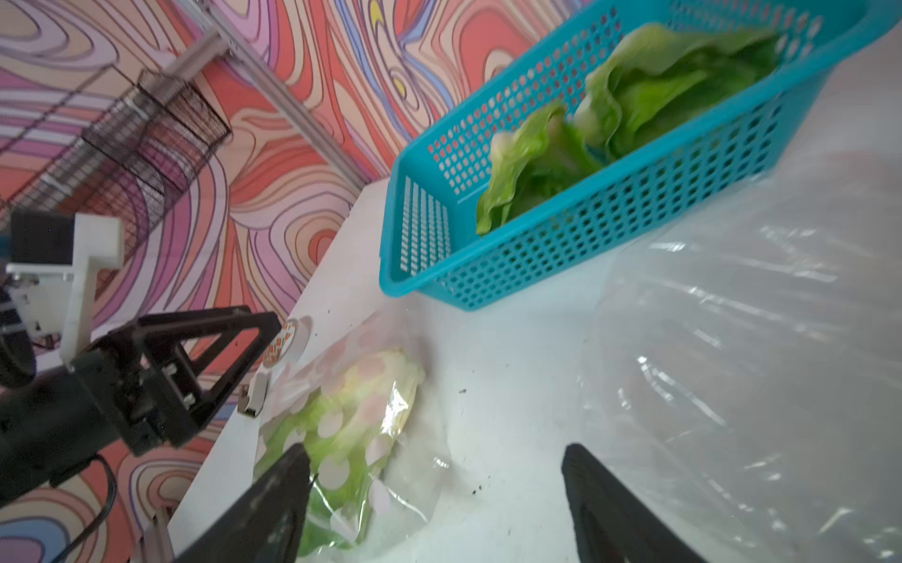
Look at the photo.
How far forward of the tool tip is the blue basket at (452, 159), along the tool axis (inches)? No need to be exact.
=> 16 in
Is the blue basket at (452, 159) to the gripper's left or to its right?
=> right
